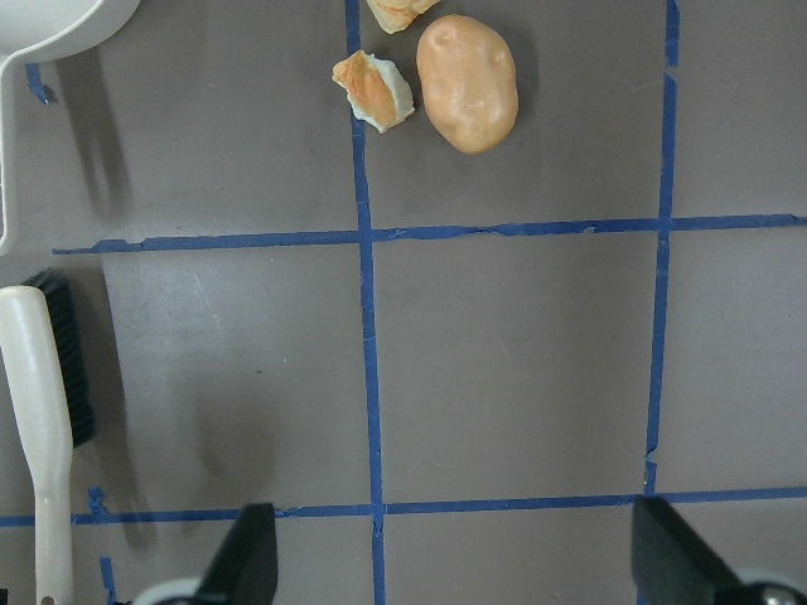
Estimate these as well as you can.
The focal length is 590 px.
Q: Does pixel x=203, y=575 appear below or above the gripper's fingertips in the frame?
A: below
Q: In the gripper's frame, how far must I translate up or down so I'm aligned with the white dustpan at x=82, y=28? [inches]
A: up by 8.4
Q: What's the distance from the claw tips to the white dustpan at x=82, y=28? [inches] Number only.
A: 15.8
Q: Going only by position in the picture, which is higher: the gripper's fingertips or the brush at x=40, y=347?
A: the brush at x=40, y=347
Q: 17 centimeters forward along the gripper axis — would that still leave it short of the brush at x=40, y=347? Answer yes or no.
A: yes
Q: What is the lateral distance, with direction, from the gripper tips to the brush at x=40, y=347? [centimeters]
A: left by 27.8
